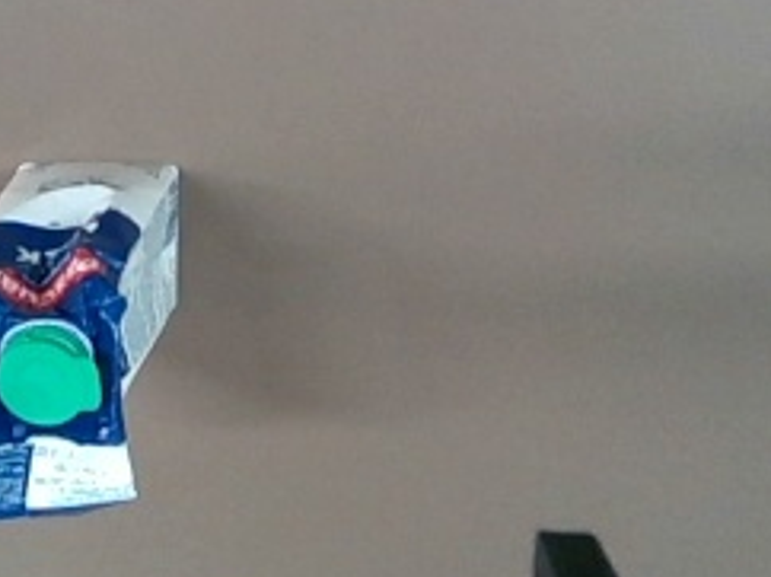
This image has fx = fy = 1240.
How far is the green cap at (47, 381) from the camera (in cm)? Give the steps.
Real size: about 3.5 cm
Opposite edges: (28, 322), (61, 421)
Size in the image = sqrt((61 - 28)^2 + (421 - 322)^2) = 104 px
Depth = focal length * real size / size in the image = 1240 * 3.5 / 104 = 41.7 cm
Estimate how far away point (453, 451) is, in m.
0.613
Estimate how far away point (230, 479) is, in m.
0.616
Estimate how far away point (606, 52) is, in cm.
57.3
